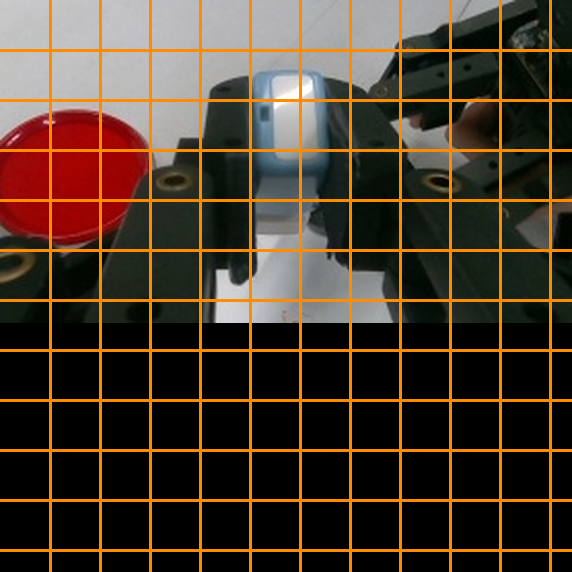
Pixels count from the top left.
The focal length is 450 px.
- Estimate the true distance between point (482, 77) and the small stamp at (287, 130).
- 4.3 inches
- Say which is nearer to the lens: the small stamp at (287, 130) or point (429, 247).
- point (429, 247)
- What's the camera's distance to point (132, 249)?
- 2.4 inches
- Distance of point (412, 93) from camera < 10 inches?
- yes
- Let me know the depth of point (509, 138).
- 8.3 inches
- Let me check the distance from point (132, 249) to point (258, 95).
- 2.1 inches
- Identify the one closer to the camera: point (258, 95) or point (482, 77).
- point (258, 95)
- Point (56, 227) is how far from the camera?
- 7.4 inches
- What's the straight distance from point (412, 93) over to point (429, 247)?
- 4.8 inches
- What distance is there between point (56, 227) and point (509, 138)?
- 8.1 inches
